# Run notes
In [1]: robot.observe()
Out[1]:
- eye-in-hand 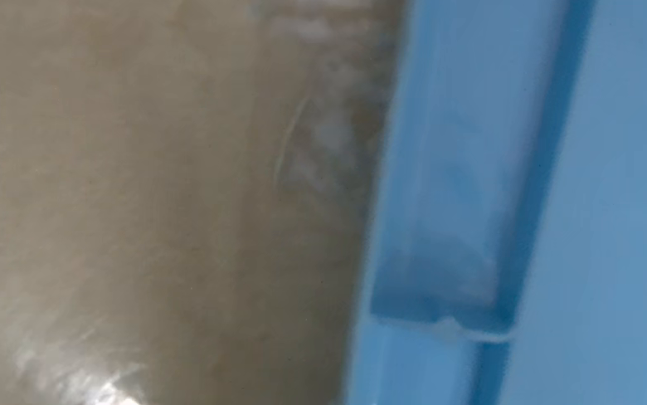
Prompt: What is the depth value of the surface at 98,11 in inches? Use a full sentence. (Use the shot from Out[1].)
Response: From where the picture was taken, the surface at 98,11 is about 3.0 inches away.

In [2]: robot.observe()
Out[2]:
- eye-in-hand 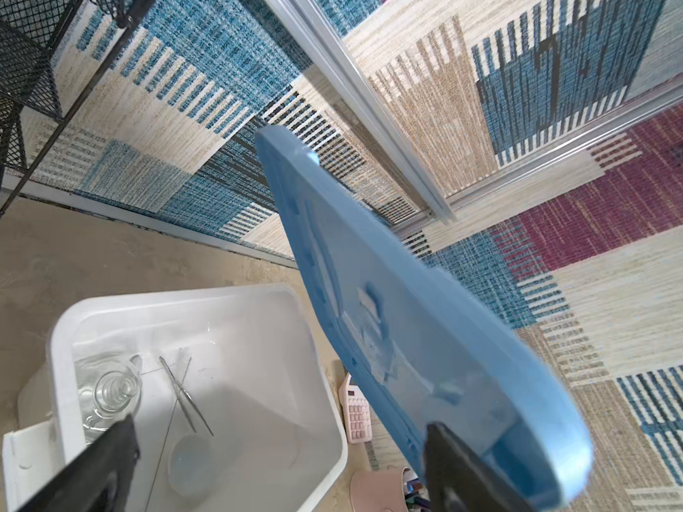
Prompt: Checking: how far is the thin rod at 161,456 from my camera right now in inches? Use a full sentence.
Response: The thin rod at 161,456 sits 14.6 inches from the camera.

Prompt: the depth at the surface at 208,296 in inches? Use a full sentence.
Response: Measured from the camera, the surface at 208,296 is 12.9 inches away.

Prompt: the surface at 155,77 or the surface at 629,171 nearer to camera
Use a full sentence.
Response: Of the surface at 155,77 and the surface at 629,171, the camera is closer to the surface at 155,77.

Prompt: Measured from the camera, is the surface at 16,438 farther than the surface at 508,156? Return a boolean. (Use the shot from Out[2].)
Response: False

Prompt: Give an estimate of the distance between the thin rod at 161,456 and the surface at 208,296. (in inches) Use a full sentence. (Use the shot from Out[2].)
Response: As the crow flies, the thin rod at 161,456 to the surface at 208,296 is 8.5 inches.

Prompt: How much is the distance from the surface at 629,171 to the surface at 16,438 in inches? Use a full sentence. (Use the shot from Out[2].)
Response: The surface at 16,438 lies at a distance from the surface at 629,171 of about 38.6 inches.

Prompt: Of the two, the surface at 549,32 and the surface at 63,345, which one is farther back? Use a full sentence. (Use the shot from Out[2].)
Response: Of the surface at 549,32 and the surface at 63,345, the camera is farther from the surface at 549,32.

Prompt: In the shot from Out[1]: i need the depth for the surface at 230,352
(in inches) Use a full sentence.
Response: The surface at 230,352 has a depth from the camera of 3.3 inches.

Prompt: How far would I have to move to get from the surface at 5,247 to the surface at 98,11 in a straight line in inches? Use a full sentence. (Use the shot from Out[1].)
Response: A string stretched from the surface at 5,247 to the surface at 98,11 would measure 1.4 inches.

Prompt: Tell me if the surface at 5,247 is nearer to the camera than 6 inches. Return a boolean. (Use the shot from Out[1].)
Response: True

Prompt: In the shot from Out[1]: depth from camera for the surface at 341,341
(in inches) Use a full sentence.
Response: The surface at 341,341 sits 3.3 inches from the camera.

